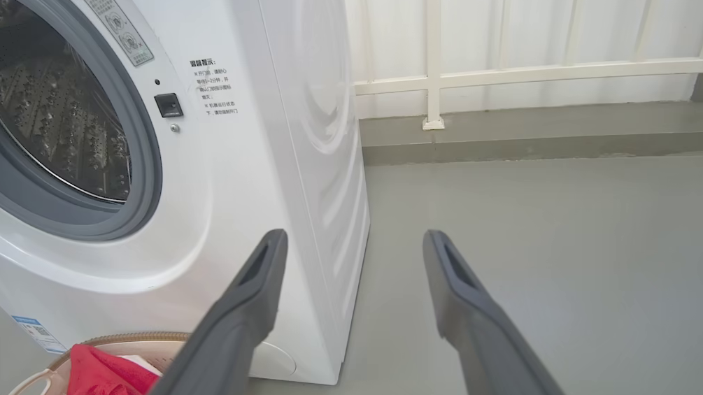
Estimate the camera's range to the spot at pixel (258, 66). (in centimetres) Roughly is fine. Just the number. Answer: 27
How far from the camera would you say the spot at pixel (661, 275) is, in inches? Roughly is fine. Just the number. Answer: 23
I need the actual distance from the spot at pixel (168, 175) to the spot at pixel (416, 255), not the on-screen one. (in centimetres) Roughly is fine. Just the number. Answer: 50
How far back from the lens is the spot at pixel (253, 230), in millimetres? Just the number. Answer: 341
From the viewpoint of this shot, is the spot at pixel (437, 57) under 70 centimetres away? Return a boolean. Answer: false
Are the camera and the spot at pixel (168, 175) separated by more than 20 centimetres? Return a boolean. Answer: true
